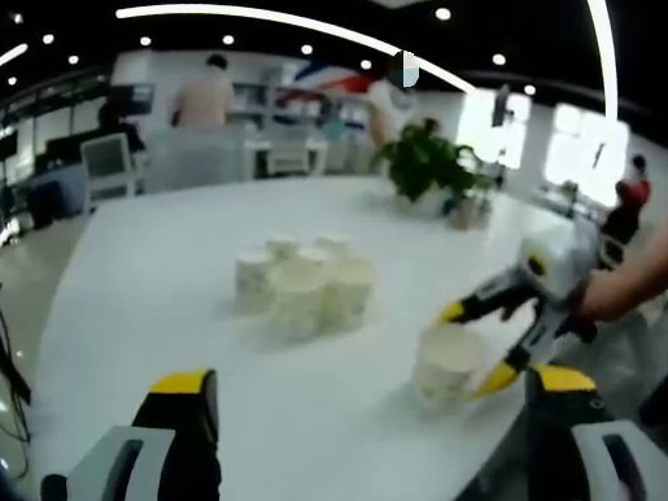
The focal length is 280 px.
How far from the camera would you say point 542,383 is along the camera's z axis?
0.07 metres

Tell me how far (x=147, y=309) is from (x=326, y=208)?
0.64m

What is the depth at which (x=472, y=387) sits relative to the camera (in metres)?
0.28

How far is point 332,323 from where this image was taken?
0.38 metres

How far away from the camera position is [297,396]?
0.27 metres

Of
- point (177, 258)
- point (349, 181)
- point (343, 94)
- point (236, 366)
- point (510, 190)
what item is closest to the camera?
point (236, 366)

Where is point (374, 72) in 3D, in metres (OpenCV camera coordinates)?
(0.812, -4.105, 5.360)

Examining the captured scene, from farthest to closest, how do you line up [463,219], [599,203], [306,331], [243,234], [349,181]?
[599,203]
[349,181]
[463,219]
[243,234]
[306,331]

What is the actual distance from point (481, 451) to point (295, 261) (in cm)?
32.8

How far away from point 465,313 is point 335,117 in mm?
5225

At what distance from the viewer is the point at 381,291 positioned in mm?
472

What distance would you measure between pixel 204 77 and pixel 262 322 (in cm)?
233.7

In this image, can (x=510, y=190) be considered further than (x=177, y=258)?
Yes

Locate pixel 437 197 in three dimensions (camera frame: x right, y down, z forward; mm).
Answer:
(347, -179, 876)

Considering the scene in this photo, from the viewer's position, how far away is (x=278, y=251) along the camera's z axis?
424mm

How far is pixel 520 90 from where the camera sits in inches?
150.74

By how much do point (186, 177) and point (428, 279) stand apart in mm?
1001

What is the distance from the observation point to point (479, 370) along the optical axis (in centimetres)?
30.4

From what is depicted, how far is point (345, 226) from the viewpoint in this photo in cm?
74.8

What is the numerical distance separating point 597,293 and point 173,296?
22.73 inches

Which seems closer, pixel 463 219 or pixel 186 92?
pixel 463 219

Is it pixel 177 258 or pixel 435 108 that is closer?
pixel 177 258

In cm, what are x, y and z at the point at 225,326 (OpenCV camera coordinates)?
(-15.3, 10.3, 35.3)
